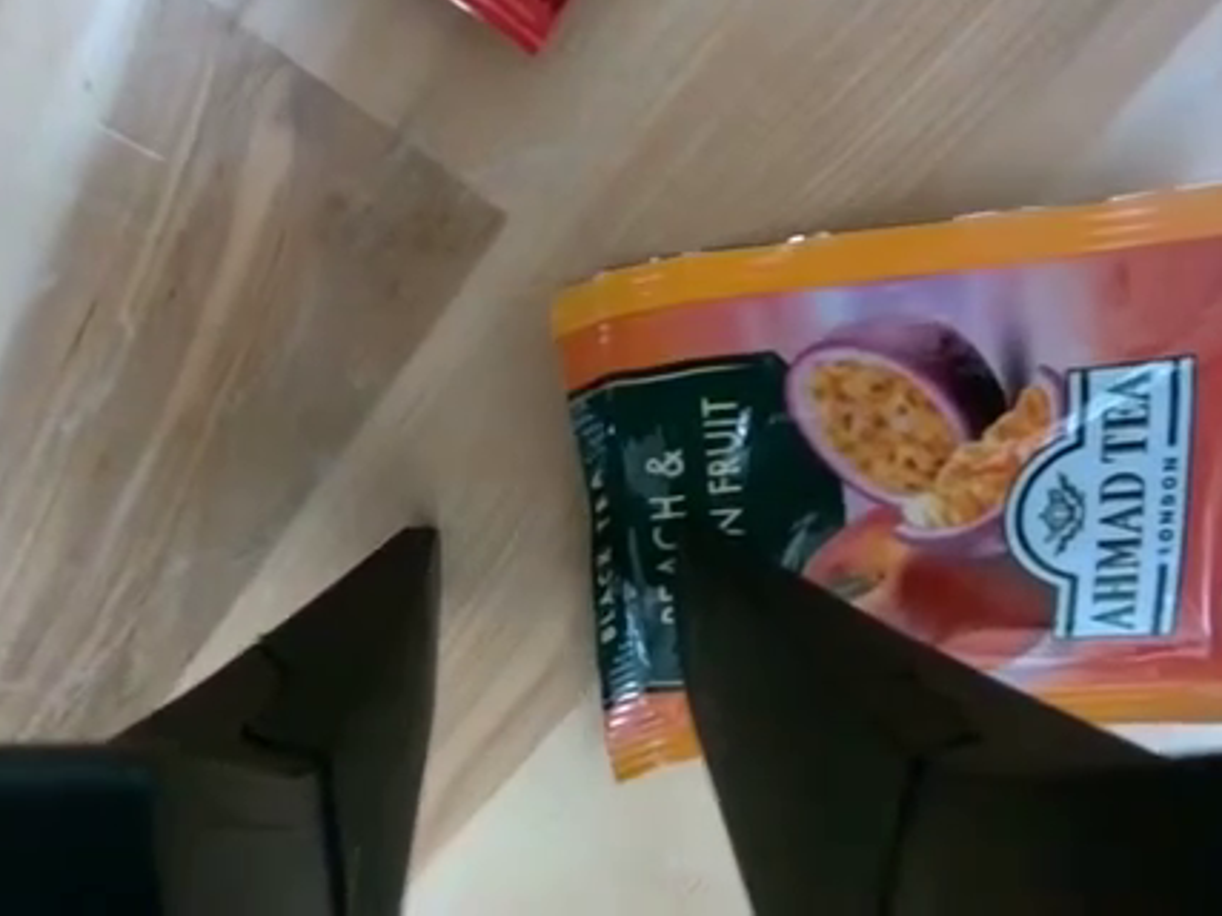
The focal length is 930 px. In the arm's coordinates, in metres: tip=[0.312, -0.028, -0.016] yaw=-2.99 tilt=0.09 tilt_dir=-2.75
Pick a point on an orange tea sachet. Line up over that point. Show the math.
Orange tea sachet: pixel (931, 516)
Going straight down, the gripper lands at: (563, 572)
Gap right in the image ≈ 0.035 m
Gap up in the image ≈ 0.012 m
Image right, in the arm's axes = (cos(yaw), sin(yaw)) = (cos(-2.99), sin(-2.99)) = (-0.989, -0.151)
Image up, in the arm's axes = (-sin(yaw), cos(yaw)) = (0.151, -0.989)
Move = gap right × image right + gap up × image up = 0.035 × (-0.989, -0.151) + 0.012 × (0.151, -0.989) = (-0.033, -0.017) m
Target = tip + move = (0.312, -0.028) + (-0.033, -0.017) = (0.279, -0.045) m
Length of the move = √((-0.033)² + (-0.017)²) = 0.037 m
Lined up to begin with (within 0.02 m)? 0.037 ≥ 0.02, so no
